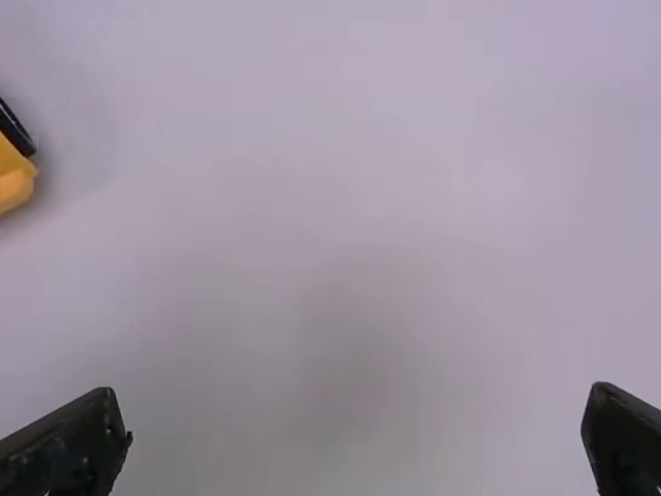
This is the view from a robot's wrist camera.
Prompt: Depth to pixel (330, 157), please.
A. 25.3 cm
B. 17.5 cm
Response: B

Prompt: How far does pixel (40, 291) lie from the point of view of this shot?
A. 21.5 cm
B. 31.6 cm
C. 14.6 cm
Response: C

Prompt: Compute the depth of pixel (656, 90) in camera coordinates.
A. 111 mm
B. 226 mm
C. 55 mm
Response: B

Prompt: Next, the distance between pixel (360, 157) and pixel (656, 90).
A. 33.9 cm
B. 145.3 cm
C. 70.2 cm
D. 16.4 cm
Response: D

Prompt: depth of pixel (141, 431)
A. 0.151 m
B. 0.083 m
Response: A

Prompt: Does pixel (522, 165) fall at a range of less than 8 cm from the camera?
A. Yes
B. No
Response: B

